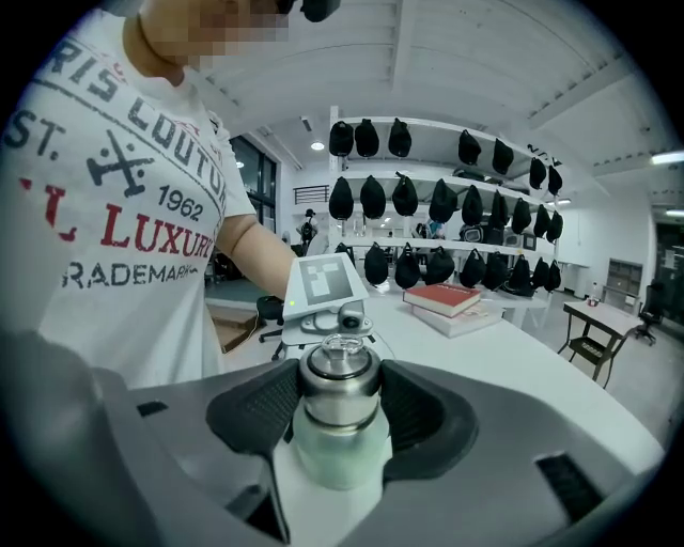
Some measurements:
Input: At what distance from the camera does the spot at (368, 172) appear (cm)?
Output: About 87.5 cm from the camera.
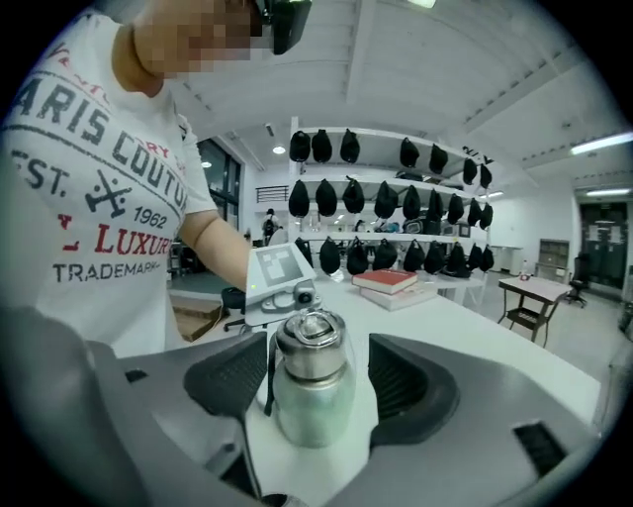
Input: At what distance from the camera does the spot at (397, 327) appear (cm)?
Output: About 31.7 cm from the camera.
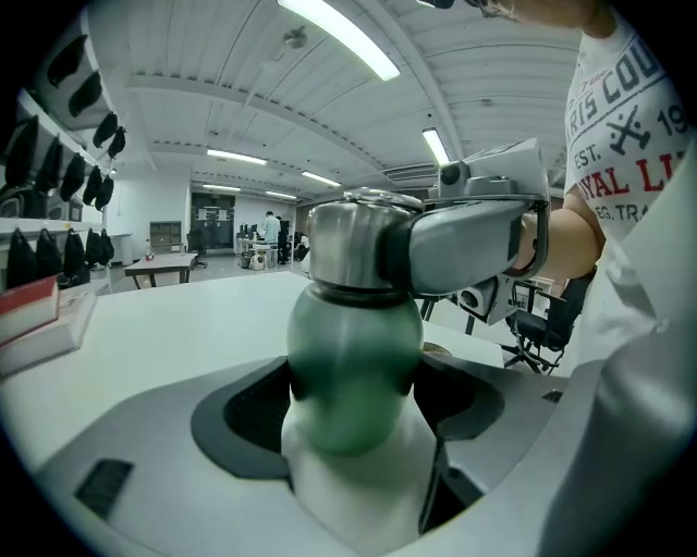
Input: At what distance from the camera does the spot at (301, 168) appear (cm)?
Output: About 401.6 cm from the camera.
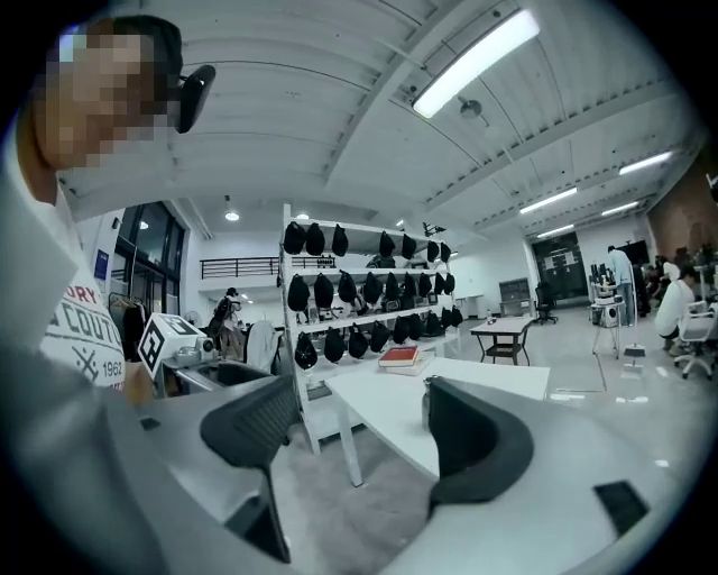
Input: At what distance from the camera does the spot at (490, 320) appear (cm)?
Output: About 180.2 cm from the camera.
